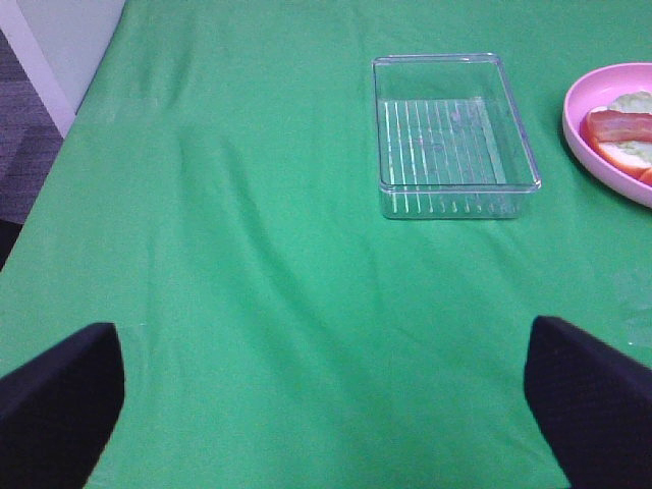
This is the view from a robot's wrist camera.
[INFO] point-to-point distance the surface at column 338, row 235–the surface at column 293, row 409: 16cm
[INFO] depth at the surface at column 647, row 329: 38cm
[INFO] the surface at column 320, row 266–the surface at column 647, row 329 distance: 26cm
[INFO] distance camera to the surface at column 320, row 266: 43cm
[INFO] distance camera to the surface at column 331, row 455: 33cm
[INFO] camera depth of the surface at column 388, row 77: 55cm
[INFO] camera range to the surface at column 549, row 333: 11cm
[INFO] depth reading for the surface at column 293, row 409: 35cm
